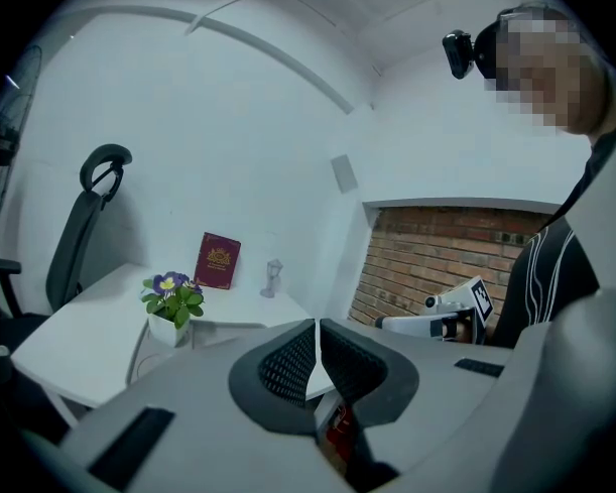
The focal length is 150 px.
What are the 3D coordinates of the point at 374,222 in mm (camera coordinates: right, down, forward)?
(435, -159, 937)

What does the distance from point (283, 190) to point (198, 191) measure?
40.4 cm

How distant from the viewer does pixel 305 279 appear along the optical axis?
896 mm

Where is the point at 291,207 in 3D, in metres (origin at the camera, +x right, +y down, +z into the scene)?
(-0.087, -0.210, 0.797)

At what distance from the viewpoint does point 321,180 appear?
873 millimetres

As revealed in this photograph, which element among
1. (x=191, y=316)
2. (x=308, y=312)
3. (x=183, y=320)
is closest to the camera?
(x=183, y=320)

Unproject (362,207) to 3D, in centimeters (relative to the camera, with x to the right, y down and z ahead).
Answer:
(33.2, -24.2, 88.2)

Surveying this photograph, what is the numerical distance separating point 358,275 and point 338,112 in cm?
116.1

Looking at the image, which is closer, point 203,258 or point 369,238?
point 203,258

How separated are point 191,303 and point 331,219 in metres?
0.848

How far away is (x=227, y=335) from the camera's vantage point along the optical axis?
0.324 meters

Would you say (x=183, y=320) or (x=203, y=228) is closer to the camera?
(x=183, y=320)

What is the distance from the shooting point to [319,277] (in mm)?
924

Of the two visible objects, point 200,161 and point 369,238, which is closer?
point 200,161

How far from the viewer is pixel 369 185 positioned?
861mm

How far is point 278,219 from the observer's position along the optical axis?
30.19 inches

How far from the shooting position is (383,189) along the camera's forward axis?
2.541 feet

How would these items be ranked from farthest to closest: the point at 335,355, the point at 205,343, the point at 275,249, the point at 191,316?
the point at 275,249 → the point at 191,316 → the point at 205,343 → the point at 335,355

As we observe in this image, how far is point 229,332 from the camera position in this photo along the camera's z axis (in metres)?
0.340

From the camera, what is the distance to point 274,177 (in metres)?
0.724

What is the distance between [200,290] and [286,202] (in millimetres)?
618

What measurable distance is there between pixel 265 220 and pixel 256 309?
41.3 centimetres

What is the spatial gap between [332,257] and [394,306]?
0.441 metres
